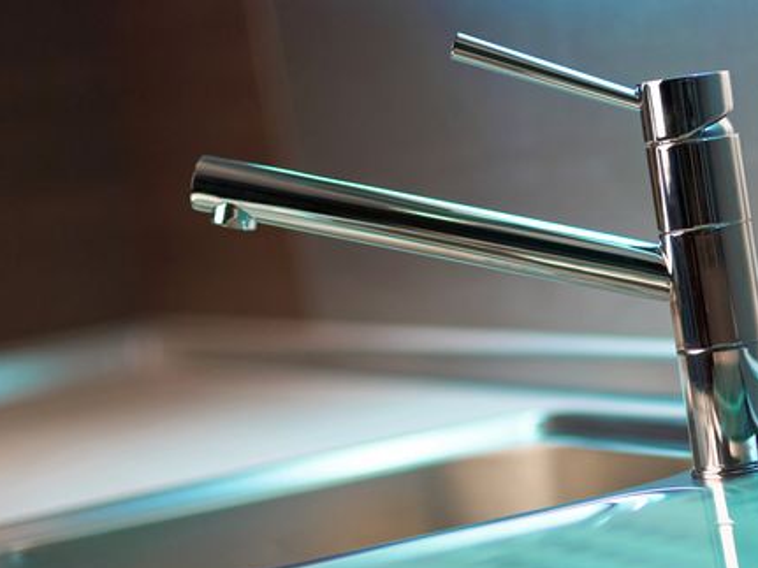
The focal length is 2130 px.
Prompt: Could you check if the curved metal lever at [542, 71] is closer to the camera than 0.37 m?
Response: No.

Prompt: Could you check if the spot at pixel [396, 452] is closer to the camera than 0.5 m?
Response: No.

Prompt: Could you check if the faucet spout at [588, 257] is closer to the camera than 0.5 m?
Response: No.

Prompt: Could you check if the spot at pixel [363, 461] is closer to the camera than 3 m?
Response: Yes.

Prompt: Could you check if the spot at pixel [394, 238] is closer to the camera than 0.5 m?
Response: No.

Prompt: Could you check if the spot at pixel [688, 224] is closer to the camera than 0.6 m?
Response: No.

